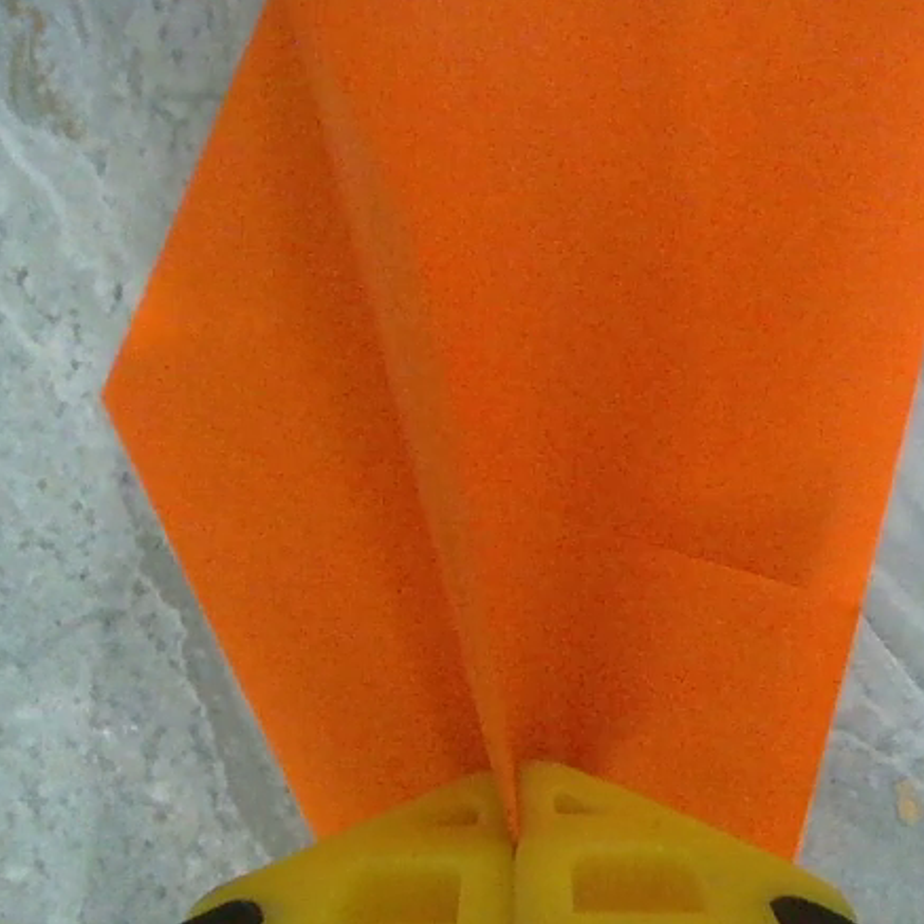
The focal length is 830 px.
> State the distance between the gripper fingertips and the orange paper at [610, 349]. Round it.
6 centimetres.
